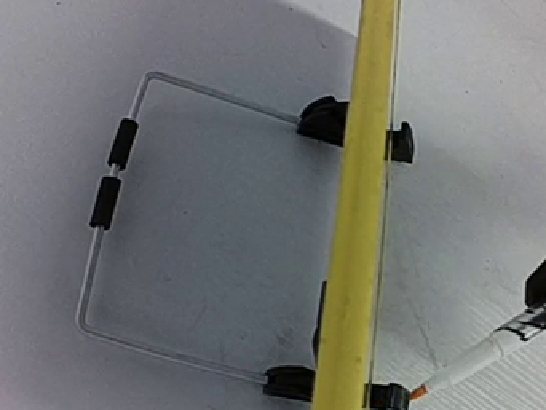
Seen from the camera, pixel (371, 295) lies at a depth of 7 centimetres.
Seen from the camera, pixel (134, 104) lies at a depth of 31 centimetres.
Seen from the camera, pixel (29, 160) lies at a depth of 28 centimetres.
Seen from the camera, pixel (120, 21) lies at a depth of 34 centimetres.
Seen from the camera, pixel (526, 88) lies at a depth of 41 centimetres.
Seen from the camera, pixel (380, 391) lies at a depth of 25 centimetres.
